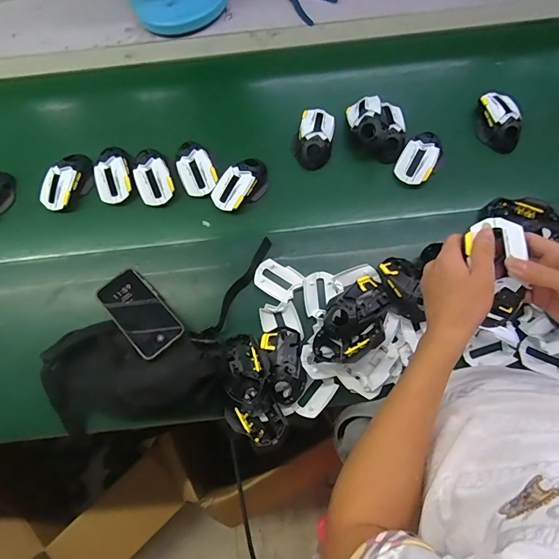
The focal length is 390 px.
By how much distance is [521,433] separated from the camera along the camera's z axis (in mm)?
335

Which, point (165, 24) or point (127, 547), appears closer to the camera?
point (165, 24)

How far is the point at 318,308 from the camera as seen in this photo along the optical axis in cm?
65.2

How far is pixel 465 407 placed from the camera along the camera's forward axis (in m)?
0.397

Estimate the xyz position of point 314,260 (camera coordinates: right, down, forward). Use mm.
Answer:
(61, -34, 692)

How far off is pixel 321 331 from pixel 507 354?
11.76 inches

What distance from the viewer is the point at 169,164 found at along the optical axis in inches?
27.93

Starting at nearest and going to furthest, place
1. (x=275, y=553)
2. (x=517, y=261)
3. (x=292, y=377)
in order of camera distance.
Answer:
1. (x=517, y=261)
2. (x=292, y=377)
3. (x=275, y=553)

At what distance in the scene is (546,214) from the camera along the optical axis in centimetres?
65.8

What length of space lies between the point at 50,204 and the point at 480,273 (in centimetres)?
70.2

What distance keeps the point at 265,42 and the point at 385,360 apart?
0.671 metres

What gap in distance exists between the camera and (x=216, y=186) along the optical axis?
70.5 centimetres

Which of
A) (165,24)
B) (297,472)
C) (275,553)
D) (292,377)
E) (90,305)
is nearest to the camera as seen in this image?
(292,377)

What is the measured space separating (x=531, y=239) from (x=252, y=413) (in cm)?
44.5

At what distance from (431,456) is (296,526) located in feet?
3.460

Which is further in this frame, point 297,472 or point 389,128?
point 297,472

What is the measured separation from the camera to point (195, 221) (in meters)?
0.710

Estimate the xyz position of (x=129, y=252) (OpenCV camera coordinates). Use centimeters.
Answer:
(-25.9, -4.7, 67.9)

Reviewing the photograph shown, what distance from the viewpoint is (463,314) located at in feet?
1.292

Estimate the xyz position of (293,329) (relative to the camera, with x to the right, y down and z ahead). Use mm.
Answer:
(23, 82, 638)

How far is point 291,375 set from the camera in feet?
1.956

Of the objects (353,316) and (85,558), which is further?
(85,558)

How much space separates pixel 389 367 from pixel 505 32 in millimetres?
733
